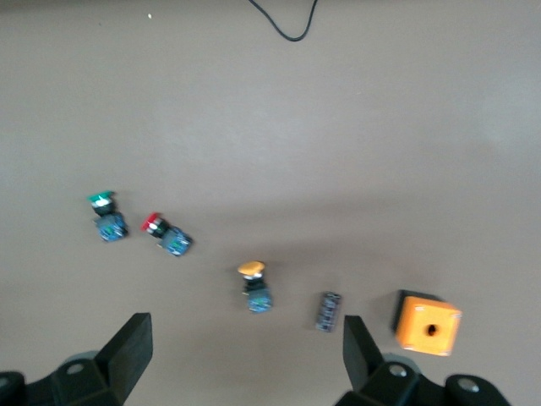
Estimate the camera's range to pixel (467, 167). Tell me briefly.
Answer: The distance between the lens and pixel (467, 167) is 547mm.
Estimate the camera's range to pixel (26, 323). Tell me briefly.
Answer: The distance between the lens and pixel (26, 323) is 566mm.
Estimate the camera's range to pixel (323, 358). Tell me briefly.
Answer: The distance between the lens and pixel (323, 358) is 585mm.
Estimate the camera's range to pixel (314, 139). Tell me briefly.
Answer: The distance between the lens and pixel (314, 139) is 536mm.
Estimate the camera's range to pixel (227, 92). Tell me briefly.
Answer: The distance between the lens and pixel (227, 92) is 524mm.
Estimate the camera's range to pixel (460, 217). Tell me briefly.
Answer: The distance between the lens and pixel (460, 217) is 557mm.
